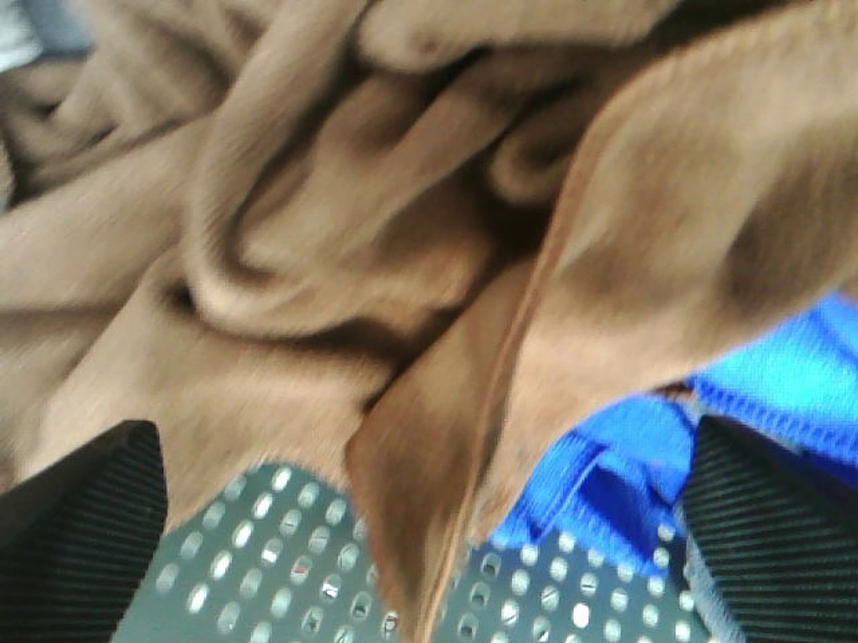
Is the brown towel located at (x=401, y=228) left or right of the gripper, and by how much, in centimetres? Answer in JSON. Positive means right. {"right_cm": -0.4}
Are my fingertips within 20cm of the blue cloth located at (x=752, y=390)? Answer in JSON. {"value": true}
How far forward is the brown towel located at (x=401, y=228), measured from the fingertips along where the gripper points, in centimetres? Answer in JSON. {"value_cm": 2.5}
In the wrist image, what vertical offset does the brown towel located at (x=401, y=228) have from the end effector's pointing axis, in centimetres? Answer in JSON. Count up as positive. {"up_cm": 3.8}
